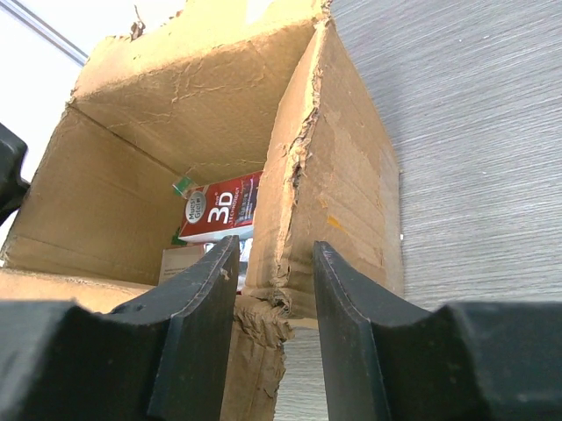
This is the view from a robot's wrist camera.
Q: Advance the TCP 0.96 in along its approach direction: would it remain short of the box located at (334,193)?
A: Yes
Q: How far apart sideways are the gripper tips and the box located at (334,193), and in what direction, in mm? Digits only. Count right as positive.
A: +29
